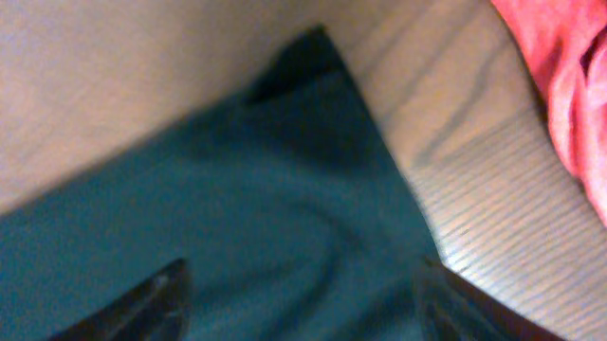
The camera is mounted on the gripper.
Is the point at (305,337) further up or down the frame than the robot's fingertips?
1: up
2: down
2
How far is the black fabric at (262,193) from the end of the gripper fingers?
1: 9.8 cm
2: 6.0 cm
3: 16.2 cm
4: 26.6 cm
2
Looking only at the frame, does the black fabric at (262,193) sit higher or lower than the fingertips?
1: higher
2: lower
1
